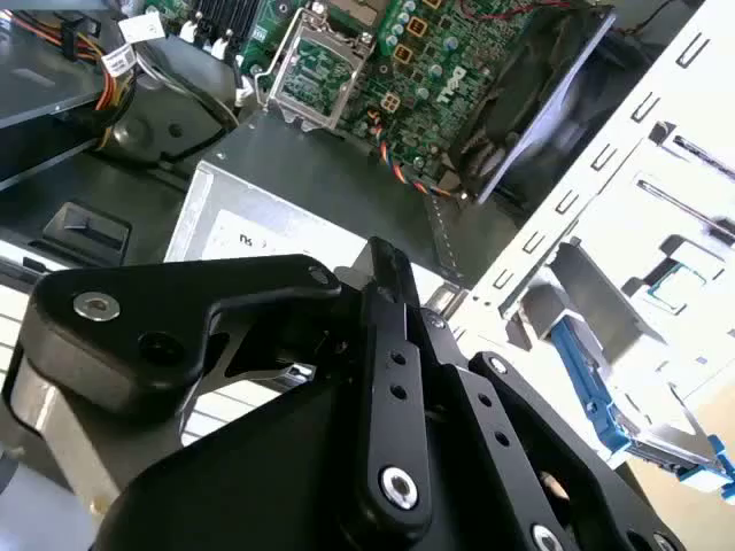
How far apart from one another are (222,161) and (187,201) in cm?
2.5

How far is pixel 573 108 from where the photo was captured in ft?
0.618

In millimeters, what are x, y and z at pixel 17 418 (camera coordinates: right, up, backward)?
(-56, -23, -73)

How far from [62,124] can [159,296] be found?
258 mm

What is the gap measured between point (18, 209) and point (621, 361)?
0.369 meters

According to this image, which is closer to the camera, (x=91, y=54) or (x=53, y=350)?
(x=53, y=350)

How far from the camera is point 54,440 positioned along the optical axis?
68 mm

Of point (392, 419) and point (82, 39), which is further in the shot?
point (82, 39)

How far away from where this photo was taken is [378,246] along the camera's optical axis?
0.152 m

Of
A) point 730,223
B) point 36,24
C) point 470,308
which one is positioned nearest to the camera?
point 470,308

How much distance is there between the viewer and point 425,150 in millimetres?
339

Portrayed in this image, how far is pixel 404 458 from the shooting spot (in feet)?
0.218

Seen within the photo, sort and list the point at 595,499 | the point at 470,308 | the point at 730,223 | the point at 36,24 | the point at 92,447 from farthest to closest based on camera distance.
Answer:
the point at 730,223
the point at 36,24
the point at 470,308
the point at 595,499
the point at 92,447

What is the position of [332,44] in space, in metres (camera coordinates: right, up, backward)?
(-0.022, 0.152, -0.297)

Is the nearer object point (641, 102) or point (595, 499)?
point (595, 499)

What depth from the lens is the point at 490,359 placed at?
0.116 metres

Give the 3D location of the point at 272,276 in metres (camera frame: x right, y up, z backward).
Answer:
(-0.021, 0.000, -0.101)

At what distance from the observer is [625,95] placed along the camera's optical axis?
0.176 metres

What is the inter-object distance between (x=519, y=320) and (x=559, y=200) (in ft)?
0.531

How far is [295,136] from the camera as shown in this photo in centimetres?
29.0

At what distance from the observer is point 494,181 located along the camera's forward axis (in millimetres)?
203
